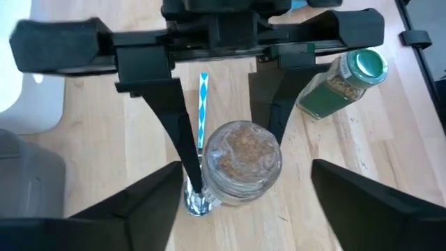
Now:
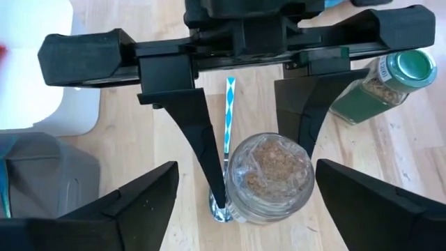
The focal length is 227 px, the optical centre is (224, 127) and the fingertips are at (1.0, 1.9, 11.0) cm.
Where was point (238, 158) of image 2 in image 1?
[213, 144]
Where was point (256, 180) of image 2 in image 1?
[230, 163]
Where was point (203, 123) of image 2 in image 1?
[179, 111]
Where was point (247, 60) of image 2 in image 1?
[222, 52]
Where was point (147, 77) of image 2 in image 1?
[124, 67]
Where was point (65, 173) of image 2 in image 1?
[26, 173]
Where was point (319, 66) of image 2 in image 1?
[288, 60]
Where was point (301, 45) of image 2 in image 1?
[271, 40]
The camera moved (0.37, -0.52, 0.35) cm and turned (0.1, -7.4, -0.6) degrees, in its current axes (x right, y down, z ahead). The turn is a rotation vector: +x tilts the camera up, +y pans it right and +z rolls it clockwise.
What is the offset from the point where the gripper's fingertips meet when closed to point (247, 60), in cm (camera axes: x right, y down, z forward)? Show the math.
In image 1: (222, 52)
Lens distortion: small
Corrected for the turn = (222, 52) rotated by (-0.1, 7.4, 0.6) degrees = (252, 52)
Shift in y = 52 − 60 = -8 px, too small to triangulate
Depth by eye ≈ 11.4 cm
Right of the camera = (x − centre x) × depth / focal length = (247 − 224) × 11.4 / 227 = 1.2 cm
Down from the camera = (y − centre y) × depth / focal length = (60 − 127) × 11.4 / 227 = -3.4 cm
From the fingertips = (right, down, depth) − fingertips = (1.2, -3.4, 11.4) − (1.0, 1.9, 11.0) = (0.2, -5.3, 0.4) cm
Between the fingers? no
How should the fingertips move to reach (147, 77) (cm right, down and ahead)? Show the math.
In image 1: (124, 67)
Lens distortion: small
Corrected for the turn = (124, 67) rotated by (-0.1, 7.4, 0.6) degrees = (158, 69)
Shift in x = 158 − 147 = 11 px
Pixels from centre = 158 − 224 = -66 px
Depth = (focal length × move right − pixels from centre × move ahead) / shift = (227 × 0.37 − (-66) × 0.35) / 11 = (83.99 − (-23.1)) / 11 = 107.09 / 11 = 9.7 cm
Right of the camera = (x − centre x) × depth / focal length = (147 − 224) × 9.7 / 227 = -3.3 cm
Down from the camera = (y − centre y) × depth / focal length = (77 − 127) × 9.7 / 227 = -2.1 cm
From the fingertips = (right, down, depth) − fingertips = (-3.3, -2.1, 9.7) − (1.0, 1.9, 11.0) = (-4.3, -4.0, -1.3) cm
Between the fingers? no
